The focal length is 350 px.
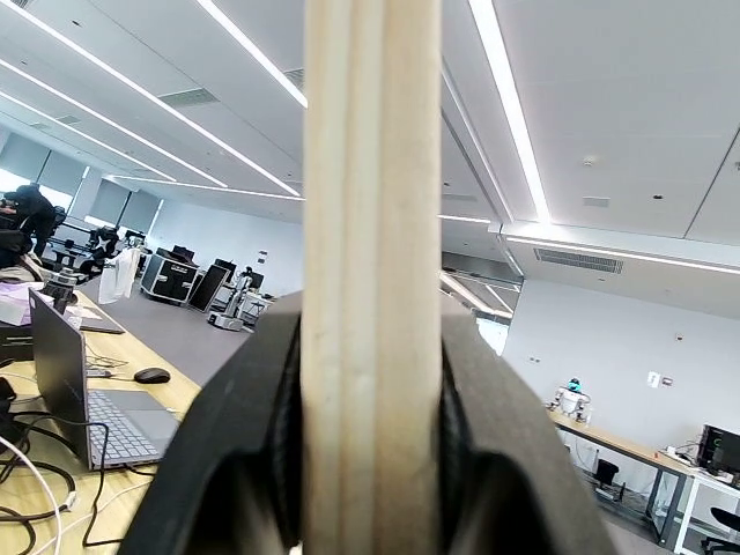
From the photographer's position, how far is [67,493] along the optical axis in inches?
20.69

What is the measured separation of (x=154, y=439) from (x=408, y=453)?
86.5cm

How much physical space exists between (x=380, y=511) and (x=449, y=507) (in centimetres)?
1.2

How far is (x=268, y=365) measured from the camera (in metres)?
0.066

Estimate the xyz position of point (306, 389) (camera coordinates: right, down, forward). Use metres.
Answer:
(-0.012, 0.020, 0.067)

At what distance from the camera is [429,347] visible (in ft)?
0.213

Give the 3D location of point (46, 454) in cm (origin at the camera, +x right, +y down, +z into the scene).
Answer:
(-54.6, 28.9, 59.1)

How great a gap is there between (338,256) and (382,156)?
0.020 m

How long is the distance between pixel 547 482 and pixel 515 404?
1.4 cm

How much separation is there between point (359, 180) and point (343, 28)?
0.095ft

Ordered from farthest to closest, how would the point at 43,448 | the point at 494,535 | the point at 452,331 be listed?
1. the point at 43,448
2. the point at 452,331
3. the point at 494,535

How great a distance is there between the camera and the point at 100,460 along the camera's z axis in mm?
610

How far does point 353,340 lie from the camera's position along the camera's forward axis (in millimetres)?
65

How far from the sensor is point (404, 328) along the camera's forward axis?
6.4cm

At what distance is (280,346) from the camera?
0.070 metres

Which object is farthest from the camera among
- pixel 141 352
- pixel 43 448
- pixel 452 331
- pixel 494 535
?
pixel 141 352

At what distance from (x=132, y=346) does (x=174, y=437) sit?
5.145 ft

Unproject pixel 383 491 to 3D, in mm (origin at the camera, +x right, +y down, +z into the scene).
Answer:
(3, 38, 65)

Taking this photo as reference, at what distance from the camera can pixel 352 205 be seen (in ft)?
0.214

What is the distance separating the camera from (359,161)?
0.213 feet

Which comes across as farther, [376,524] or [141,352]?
[141,352]

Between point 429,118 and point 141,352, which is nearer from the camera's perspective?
point 429,118
